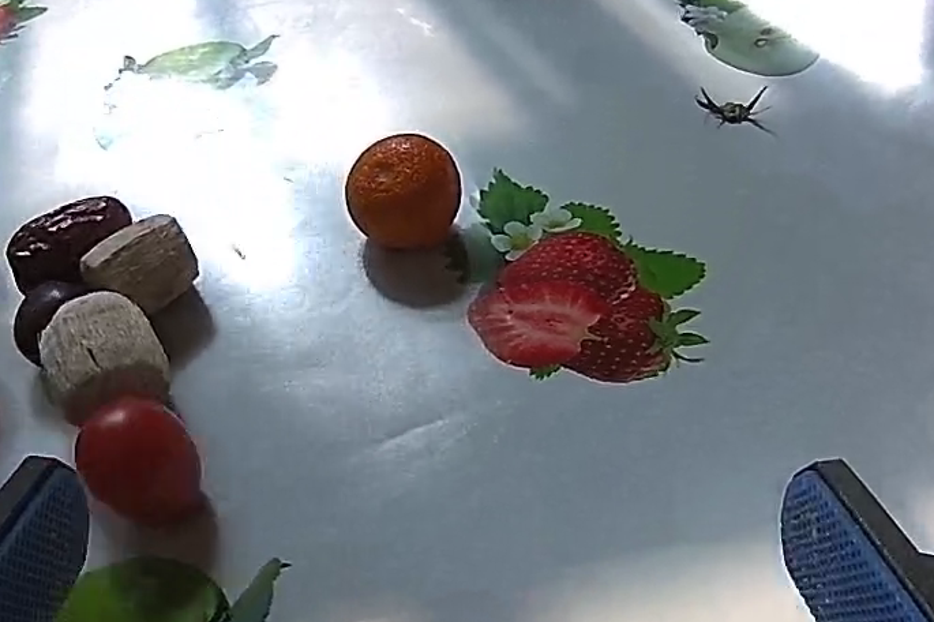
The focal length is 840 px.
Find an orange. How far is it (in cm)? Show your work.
Pixel: (405, 186)
Opposite edges: (345, 191), (461, 191)
Size in pixels = 461 - 345 = 116 px
Real size ≈ 3.5 cm
Distance = focal length · real size / size in pixels = 840 · 3.5 / 116 = 25.3 cm
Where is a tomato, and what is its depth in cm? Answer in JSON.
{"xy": [141, 469], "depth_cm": 17.7}
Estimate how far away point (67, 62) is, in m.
0.370
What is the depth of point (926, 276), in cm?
23.7
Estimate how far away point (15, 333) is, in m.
0.225
